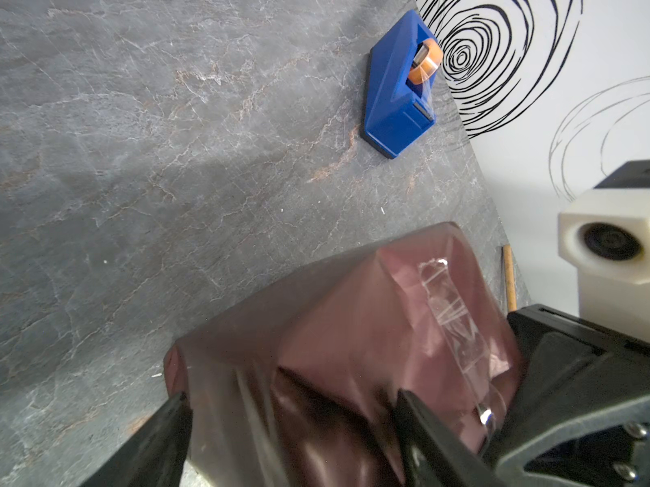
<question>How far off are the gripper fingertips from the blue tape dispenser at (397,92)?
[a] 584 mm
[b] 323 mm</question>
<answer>b</answer>
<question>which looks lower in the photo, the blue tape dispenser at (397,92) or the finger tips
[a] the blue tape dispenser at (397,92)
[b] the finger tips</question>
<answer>b</answer>
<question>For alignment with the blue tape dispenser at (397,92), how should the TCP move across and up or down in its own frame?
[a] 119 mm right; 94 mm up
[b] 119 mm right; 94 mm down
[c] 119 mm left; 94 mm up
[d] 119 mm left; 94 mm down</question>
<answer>a</answer>
